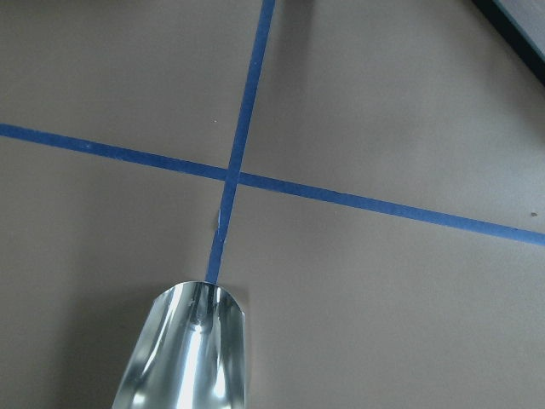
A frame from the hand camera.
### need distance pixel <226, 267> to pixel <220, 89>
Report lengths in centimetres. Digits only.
14.6

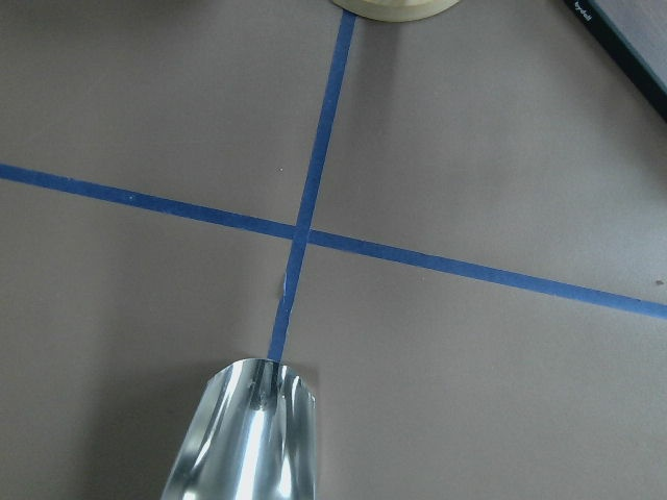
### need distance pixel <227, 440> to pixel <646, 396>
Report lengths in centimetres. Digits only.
29.8

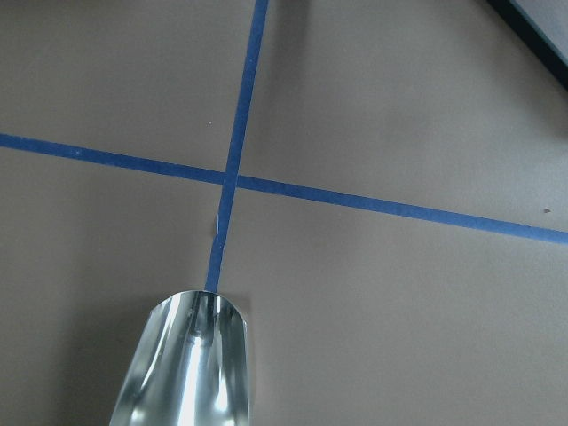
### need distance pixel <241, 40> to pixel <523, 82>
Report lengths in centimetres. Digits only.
23.2

